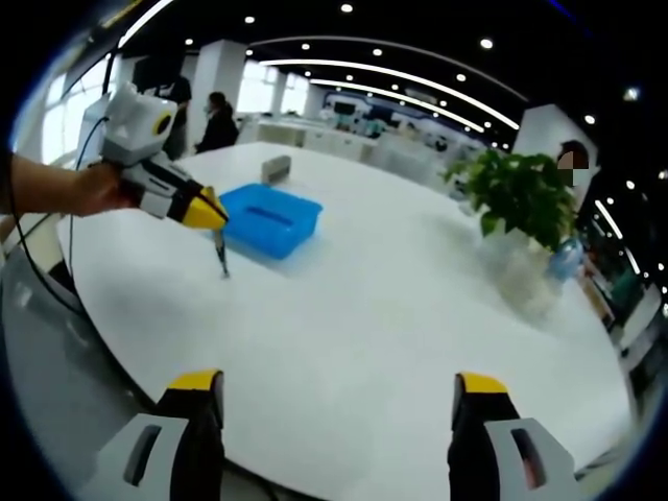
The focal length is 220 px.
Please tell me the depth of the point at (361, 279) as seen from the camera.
Depth: 32.8 cm.
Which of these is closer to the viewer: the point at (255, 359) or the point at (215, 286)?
Closer: the point at (255, 359)
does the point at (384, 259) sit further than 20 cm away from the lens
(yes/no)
Yes.
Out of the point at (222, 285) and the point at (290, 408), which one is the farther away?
Farther: the point at (222, 285)
